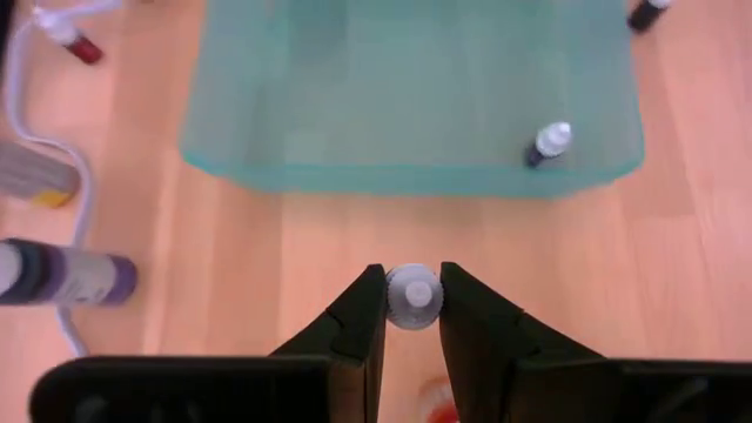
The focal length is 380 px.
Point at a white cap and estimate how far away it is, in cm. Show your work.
Location: (12, 260)
Edge pixels: (11, 244), (11, 287)
Span in the image = 287 - 244 = 43 px
Physical span ≈ 2.1 cm
Depth = focal length * physical span / span in the image = 380 * 2.1 / 43 = 18.6 cm
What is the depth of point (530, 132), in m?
0.27
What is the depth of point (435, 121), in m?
0.28
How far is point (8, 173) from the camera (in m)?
0.23
